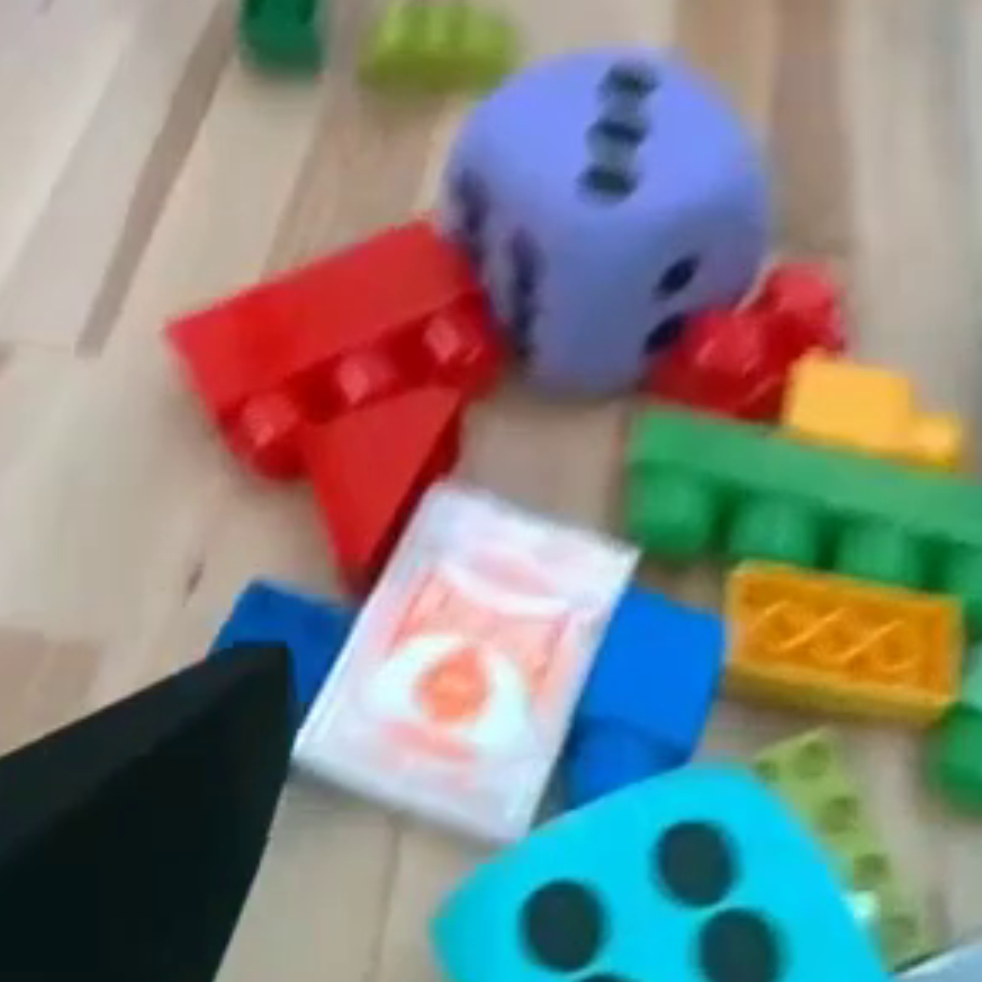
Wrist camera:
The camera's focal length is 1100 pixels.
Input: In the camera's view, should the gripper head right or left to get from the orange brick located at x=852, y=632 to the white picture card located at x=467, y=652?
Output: Left
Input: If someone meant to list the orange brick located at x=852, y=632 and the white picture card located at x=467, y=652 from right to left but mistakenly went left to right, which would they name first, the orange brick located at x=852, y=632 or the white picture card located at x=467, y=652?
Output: The white picture card
